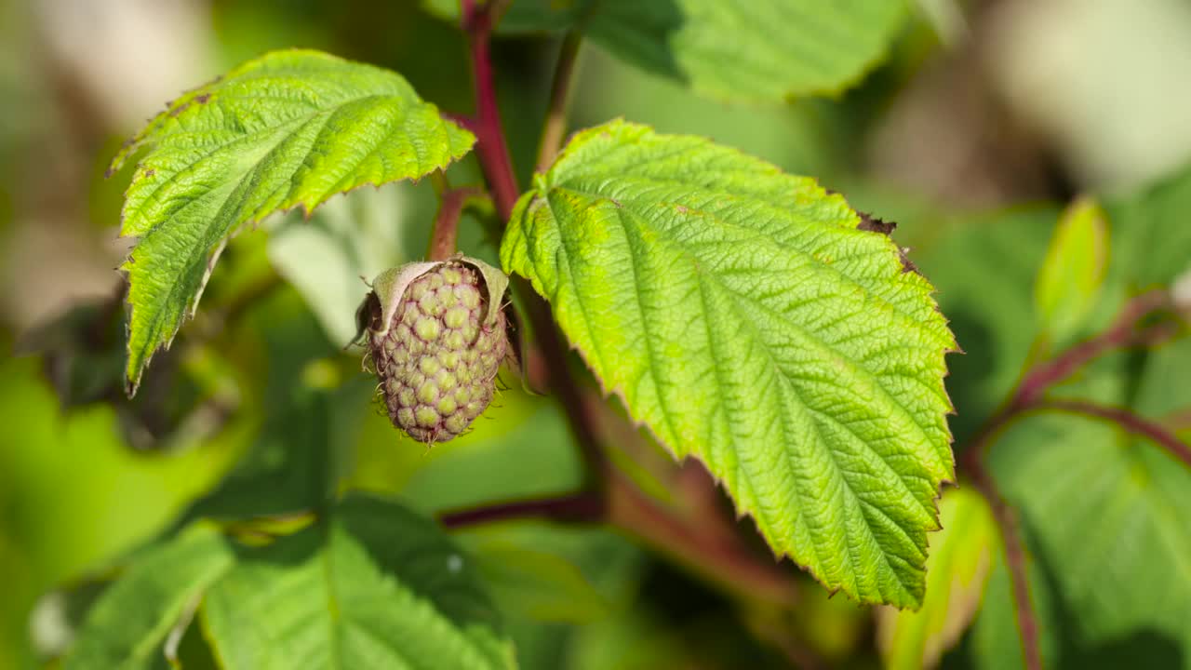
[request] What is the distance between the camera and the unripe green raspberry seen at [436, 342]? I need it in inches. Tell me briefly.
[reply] It's roughly 6.5 in from the lens.
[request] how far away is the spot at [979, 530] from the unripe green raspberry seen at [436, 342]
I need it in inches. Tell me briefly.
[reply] About 3.7 in, straight-line.
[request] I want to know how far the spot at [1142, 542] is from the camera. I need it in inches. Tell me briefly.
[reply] Its depth is about 8.8 in.
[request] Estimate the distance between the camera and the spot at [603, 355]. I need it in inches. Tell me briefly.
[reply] I'd say 6.4 in.
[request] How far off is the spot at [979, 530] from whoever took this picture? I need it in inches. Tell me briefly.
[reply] 8.8 in or so.
